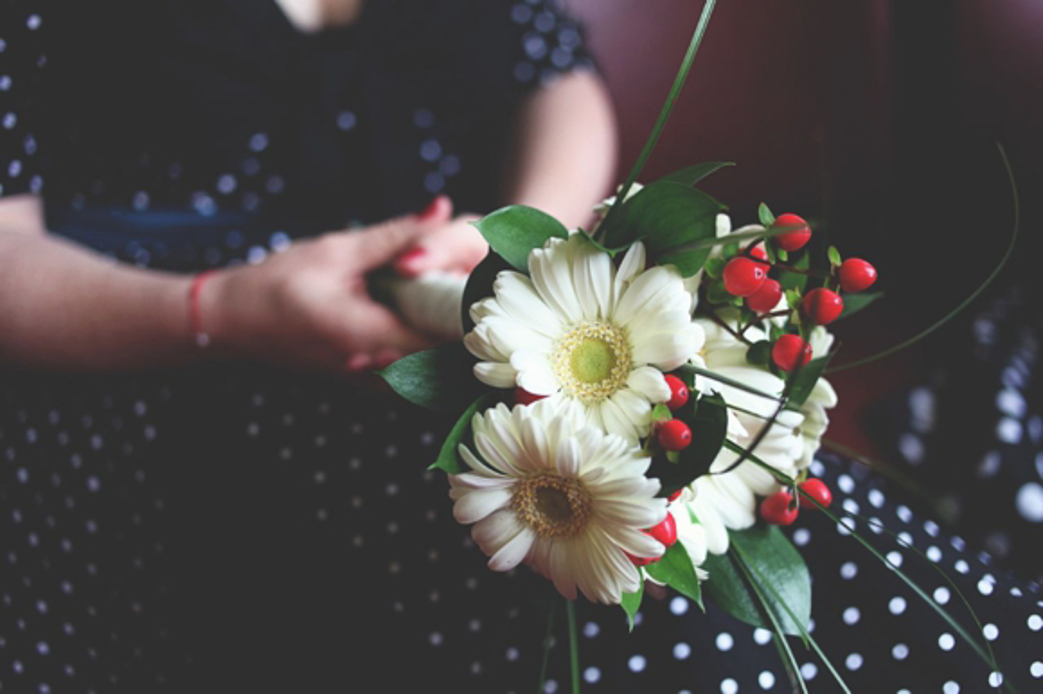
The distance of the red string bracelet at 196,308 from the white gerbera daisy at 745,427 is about 15.7 inches.
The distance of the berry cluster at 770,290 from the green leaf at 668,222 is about 2.1 inches.
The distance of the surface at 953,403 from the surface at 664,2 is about 18.5 inches.
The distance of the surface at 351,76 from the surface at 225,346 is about 10.2 inches.
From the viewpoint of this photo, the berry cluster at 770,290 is 16.6 inches away.
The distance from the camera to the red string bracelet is 26.3 inches.
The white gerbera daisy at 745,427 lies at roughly 18.1 inches from the camera.
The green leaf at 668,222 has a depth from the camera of 16.7 inches.
